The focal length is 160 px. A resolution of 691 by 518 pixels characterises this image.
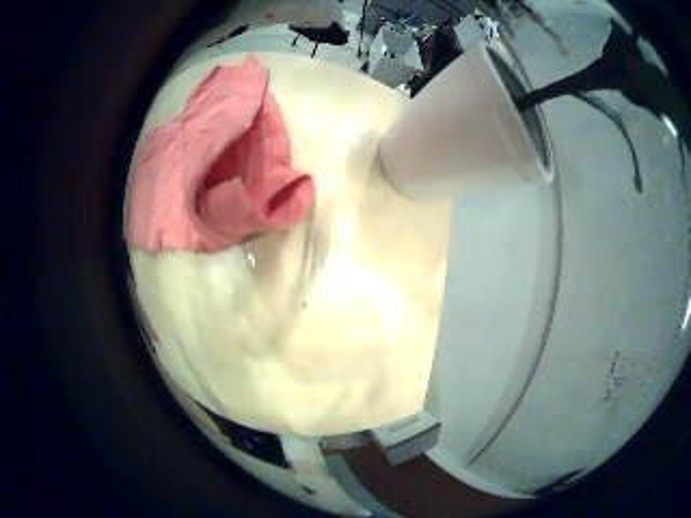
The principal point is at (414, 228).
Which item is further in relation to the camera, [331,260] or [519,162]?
[331,260]

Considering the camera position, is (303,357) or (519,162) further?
(303,357)

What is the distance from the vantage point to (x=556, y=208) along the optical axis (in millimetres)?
494

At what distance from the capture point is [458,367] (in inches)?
27.64

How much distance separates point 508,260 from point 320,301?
0.69 meters

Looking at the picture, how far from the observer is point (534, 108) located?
17.4 centimetres

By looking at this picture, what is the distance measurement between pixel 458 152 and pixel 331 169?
179 millimetres

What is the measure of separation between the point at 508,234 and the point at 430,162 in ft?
2.03

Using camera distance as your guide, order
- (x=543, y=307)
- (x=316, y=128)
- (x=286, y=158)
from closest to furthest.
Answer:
(x=286, y=158) < (x=316, y=128) < (x=543, y=307)

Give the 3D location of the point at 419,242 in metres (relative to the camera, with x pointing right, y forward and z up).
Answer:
(0.010, 0.298, -0.027)

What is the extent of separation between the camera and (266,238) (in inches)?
6.42

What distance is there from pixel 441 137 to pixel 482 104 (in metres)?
0.05

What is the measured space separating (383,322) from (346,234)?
6.35 inches

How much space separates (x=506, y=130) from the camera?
104 mm

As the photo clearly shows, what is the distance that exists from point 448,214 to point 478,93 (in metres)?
0.26

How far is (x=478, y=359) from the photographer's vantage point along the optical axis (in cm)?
63.2

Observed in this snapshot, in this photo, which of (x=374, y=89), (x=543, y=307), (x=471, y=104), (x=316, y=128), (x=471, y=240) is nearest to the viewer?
(x=471, y=104)

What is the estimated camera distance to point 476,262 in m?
0.76

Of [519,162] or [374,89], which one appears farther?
[374,89]

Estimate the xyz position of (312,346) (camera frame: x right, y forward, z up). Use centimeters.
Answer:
(-15.4, 18.1, -17.8)

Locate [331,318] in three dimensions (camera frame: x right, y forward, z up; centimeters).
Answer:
(-12.3, 20.4, -13.4)

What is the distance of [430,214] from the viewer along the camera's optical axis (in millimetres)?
316

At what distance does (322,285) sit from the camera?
202mm
